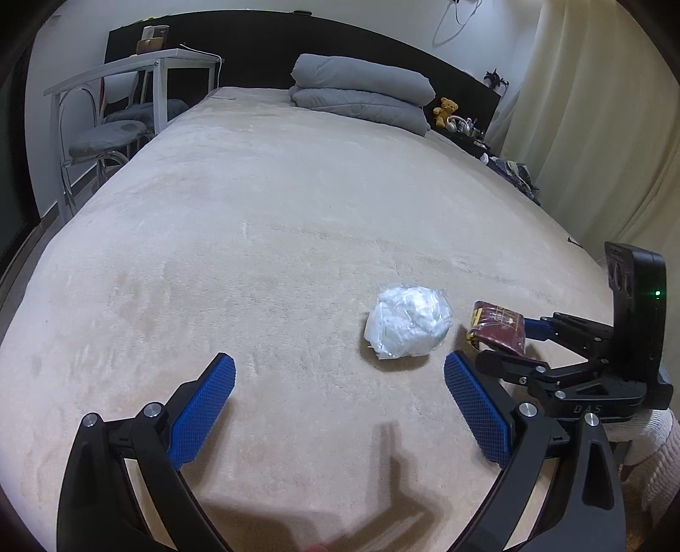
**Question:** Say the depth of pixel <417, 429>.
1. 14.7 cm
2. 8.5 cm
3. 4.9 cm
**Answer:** 1

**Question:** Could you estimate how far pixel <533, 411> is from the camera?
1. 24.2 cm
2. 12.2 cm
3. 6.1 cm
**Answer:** 3

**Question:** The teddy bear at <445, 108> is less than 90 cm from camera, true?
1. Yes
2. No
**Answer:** 2

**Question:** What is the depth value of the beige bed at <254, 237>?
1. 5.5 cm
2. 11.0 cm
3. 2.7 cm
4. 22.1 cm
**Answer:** 4

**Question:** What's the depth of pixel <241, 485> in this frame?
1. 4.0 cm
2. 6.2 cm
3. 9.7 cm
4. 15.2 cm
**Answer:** 3

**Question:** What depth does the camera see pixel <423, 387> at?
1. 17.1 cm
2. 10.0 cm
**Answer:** 1

